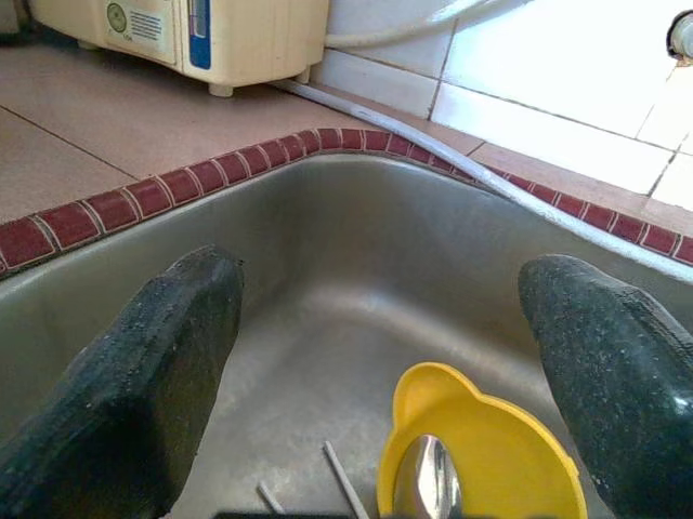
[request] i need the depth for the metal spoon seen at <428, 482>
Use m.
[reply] 0.238m.
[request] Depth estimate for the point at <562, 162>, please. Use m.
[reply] 0.356m.
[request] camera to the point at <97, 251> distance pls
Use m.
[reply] 0.185m.
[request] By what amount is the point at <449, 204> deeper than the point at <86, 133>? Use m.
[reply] 0.066m.
